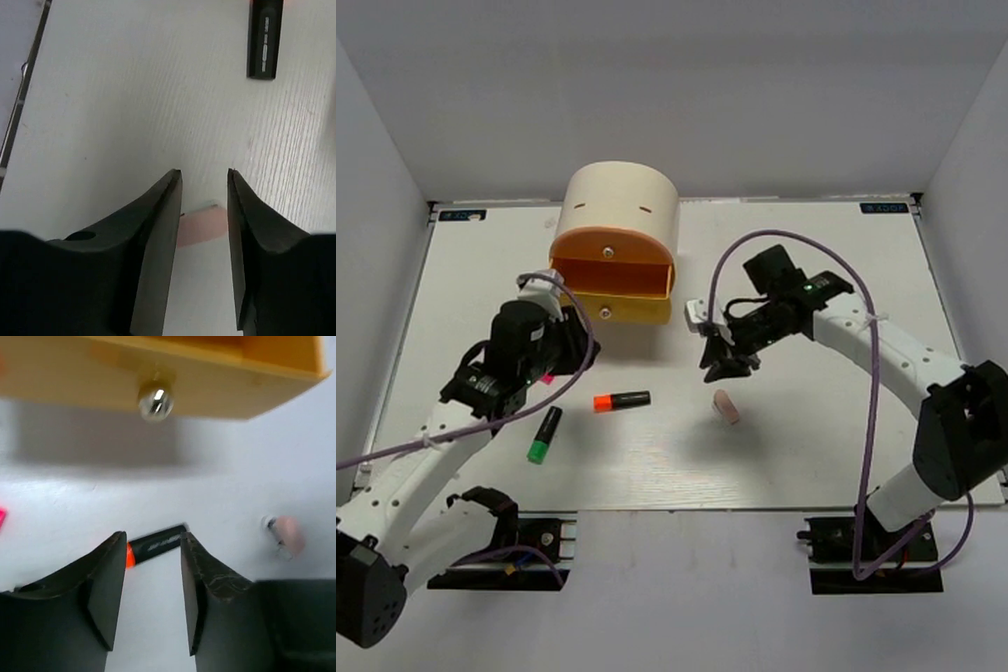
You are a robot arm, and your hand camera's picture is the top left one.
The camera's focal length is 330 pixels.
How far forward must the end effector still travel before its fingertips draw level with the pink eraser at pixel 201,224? 0.027 m
